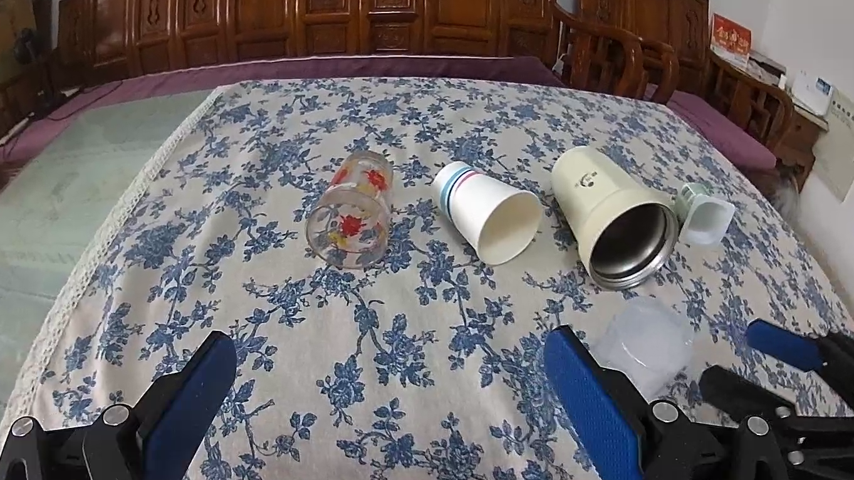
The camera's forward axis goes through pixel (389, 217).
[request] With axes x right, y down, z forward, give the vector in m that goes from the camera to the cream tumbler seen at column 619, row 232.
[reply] (0.214, 0.007, 0.315)
